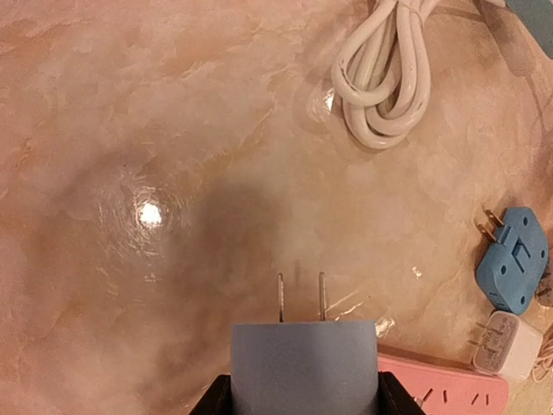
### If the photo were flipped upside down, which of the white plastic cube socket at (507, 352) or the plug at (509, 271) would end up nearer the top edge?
The white plastic cube socket.

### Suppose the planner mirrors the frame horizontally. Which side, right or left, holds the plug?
Left.

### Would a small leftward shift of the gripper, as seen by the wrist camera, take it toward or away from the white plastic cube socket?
Away from.

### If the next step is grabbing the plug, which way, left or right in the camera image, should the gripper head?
Right.

